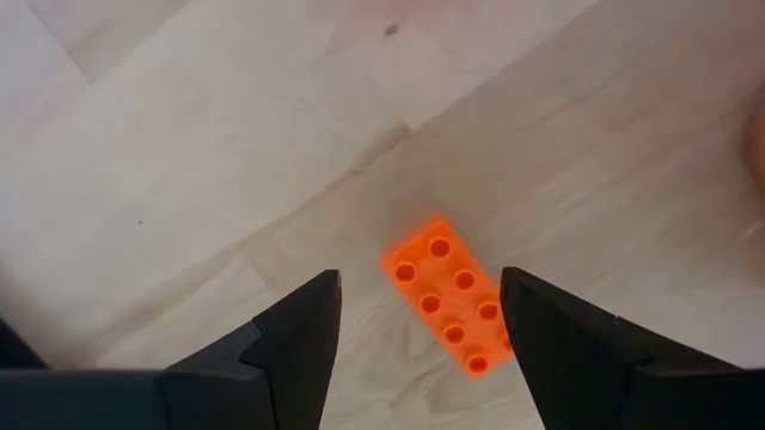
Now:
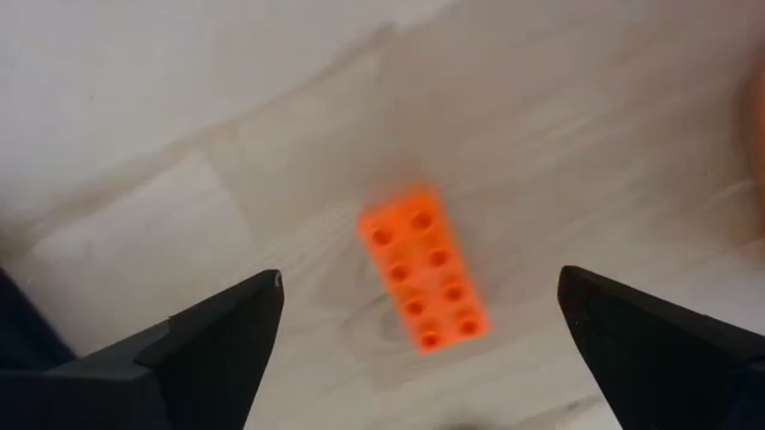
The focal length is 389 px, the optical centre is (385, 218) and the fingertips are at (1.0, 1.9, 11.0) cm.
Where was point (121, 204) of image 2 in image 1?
[174, 312]
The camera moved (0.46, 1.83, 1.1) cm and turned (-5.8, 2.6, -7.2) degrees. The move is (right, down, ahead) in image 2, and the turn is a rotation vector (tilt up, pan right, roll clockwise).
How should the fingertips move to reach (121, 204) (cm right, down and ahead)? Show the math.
In image 1: (174, 312)
Lens distortion: small
With the camera's turn undone = (174, 312) rotated by (5.8, -2.6, 7.2) degrees = (146, 245)
Parallax in y = 245 - 204 = 41 px
Pixels from centre = 245 - 218 = 27 px
Depth = (focal length * move down - pixels from centre * move ahead) / parallax = (389 * 1.83 - 27 * 1.1) / 41 = (711.87 - 29.7) / 41 = 682.17 / 41 = 16.6 cm
Right of the camera = (x - centre x) * depth / focal length = (121 - 385) * 16.6 / 389 = -11.3 cm
Down from the camera = (y - centre y) * depth / focal length = (204 - 218) * 16.6 / 389 = -0.6 cm
From the fingertips = (right, down, depth) - fingertips = (-11.3, -0.6, 16.6) - (1.0, 1.9, 11.0) = (-12.3, -2.5, 5.6) cm
If I closed now, would that point be between the fingertips? no
